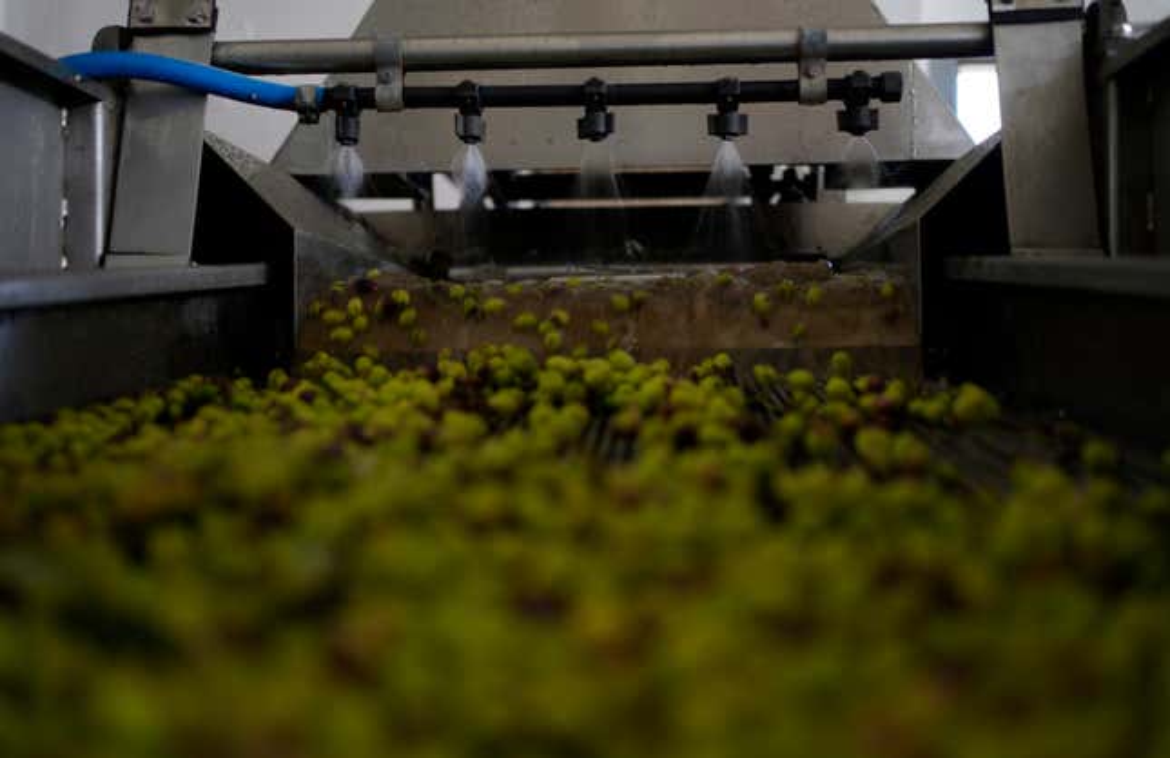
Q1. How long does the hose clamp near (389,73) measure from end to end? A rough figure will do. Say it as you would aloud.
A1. eight centimetres

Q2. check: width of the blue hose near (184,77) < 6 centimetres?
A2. yep

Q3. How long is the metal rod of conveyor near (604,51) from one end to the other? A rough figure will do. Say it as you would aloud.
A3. eighty-three centimetres

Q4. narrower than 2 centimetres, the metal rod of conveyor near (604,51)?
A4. nope

